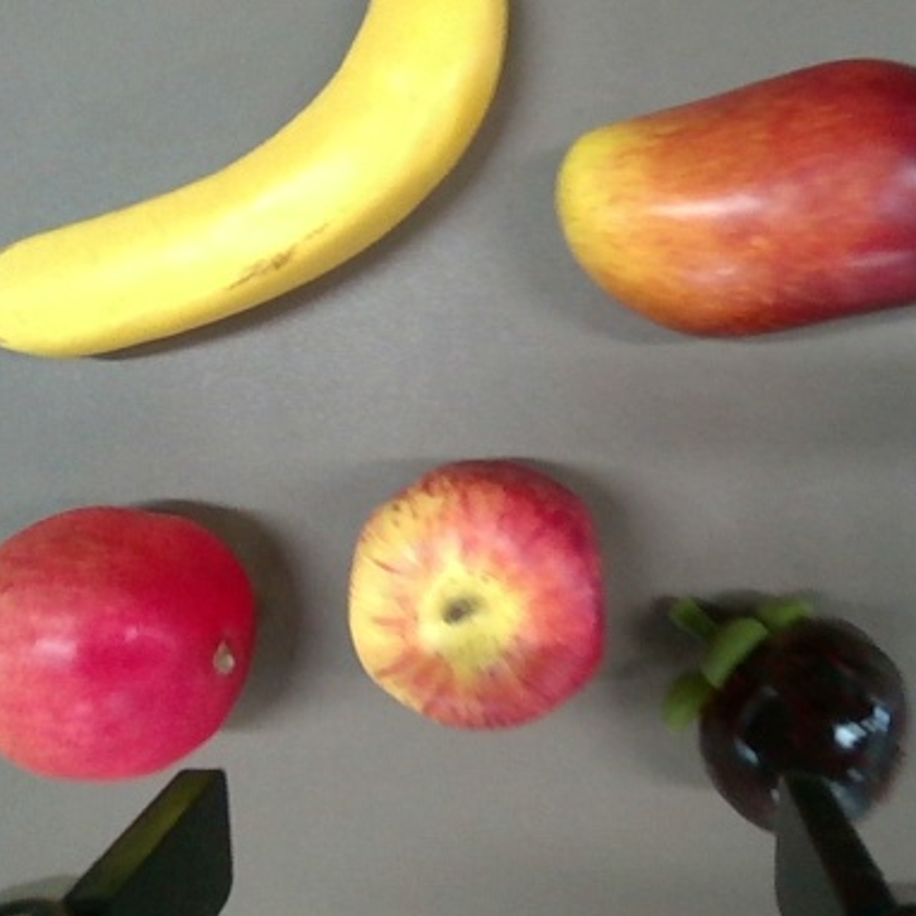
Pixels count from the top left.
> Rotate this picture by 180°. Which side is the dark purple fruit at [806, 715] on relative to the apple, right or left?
left
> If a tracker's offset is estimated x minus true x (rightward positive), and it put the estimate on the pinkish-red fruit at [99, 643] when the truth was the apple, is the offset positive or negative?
negative
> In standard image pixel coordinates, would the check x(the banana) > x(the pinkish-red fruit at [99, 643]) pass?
yes
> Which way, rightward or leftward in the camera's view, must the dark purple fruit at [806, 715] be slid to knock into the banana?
leftward
